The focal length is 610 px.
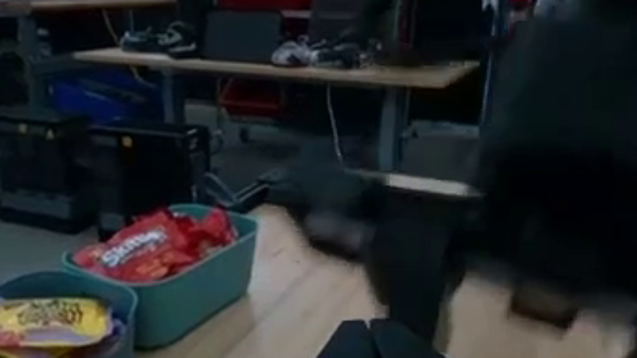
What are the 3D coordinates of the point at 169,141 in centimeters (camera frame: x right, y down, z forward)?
(-61.9, -15.0, 252.9)

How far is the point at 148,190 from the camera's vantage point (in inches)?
102.59

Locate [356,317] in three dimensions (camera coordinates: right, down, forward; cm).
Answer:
(3.1, 11.5, 49.3)

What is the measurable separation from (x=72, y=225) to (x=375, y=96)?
5.075 feet

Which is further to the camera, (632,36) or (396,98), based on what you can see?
(396,98)

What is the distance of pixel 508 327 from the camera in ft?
1.580

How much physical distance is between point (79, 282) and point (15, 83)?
3.544 m

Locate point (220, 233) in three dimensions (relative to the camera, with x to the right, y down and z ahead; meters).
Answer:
(-0.083, 0.046, 0.506)

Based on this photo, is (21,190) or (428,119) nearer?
(21,190)

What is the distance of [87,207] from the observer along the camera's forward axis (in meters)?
2.843

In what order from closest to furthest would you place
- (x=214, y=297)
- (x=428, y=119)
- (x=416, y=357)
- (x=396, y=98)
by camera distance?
1. (x=416, y=357)
2. (x=214, y=297)
3. (x=396, y=98)
4. (x=428, y=119)

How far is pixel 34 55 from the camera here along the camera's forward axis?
337.1cm

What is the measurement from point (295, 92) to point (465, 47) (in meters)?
1.024

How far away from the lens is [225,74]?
2.640 m

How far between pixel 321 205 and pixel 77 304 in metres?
0.273

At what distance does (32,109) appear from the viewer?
2956 mm

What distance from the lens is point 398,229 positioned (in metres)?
0.184

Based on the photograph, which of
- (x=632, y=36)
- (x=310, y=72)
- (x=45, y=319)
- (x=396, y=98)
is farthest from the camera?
(x=396, y=98)

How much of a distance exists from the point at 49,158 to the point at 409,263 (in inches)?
114.18

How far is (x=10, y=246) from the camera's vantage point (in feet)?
8.655

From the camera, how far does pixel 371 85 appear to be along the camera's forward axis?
2.433 meters

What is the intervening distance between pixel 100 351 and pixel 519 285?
0.930ft

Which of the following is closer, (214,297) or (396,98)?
(214,297)
